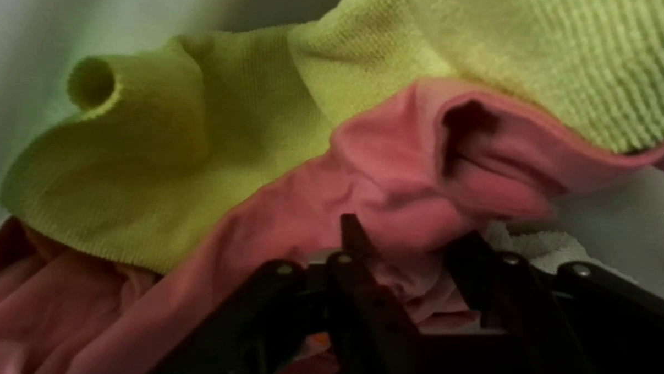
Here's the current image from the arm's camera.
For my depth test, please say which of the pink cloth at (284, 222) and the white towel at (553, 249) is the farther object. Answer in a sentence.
The white towel is more distant.

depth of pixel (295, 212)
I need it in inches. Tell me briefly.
Roughly 7.0 inches.

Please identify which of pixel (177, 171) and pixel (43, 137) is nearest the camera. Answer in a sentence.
Pixel (43, 137) is closer to the camera.

